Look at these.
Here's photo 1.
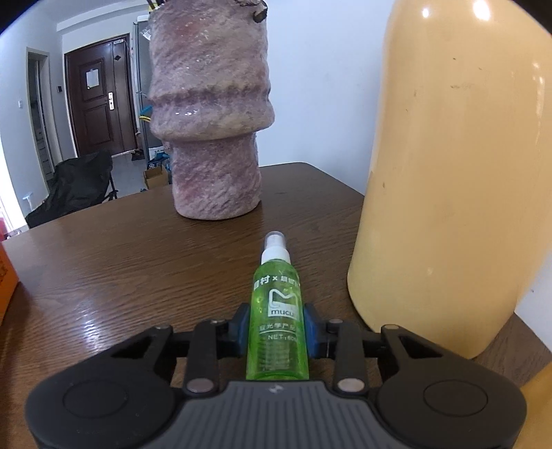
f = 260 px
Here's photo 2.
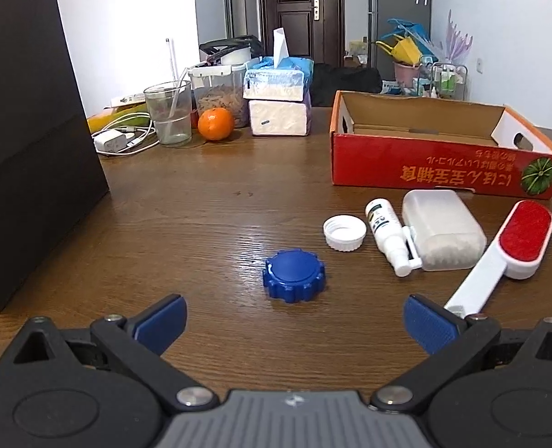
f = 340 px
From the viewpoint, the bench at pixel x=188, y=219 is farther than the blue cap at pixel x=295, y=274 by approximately 11cm.
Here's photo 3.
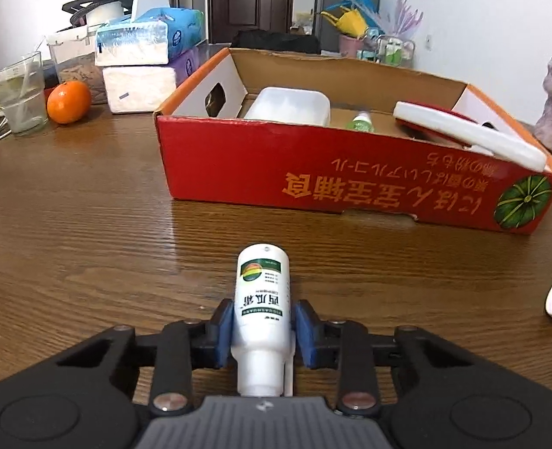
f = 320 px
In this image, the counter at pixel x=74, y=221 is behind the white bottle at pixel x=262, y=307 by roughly 8cm.
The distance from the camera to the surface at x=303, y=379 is 14cm.
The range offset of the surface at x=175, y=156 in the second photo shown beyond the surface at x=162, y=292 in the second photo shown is 25cm.
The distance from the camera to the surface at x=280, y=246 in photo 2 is 34cm.
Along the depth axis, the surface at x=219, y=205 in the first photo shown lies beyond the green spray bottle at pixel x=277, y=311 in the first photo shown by 14cm.
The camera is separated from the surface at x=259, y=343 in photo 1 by 11cm.
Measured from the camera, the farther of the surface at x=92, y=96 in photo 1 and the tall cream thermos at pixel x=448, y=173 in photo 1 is the surface at x=92, y=96 in photo 1.
